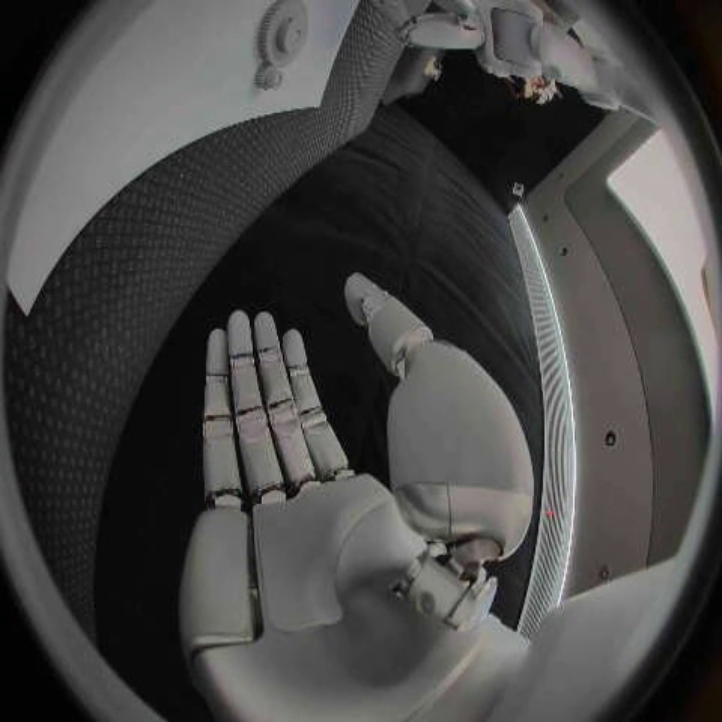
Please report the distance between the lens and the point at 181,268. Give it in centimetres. I'd estimate 16.3 cm.
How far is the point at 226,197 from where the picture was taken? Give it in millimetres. It's 179 mm away.
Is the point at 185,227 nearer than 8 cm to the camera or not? No.
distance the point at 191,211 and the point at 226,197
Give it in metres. roughly 0.054 m
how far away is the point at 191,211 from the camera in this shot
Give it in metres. That's 0.140 m.
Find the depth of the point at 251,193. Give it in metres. Somewhere near 0.222 m.
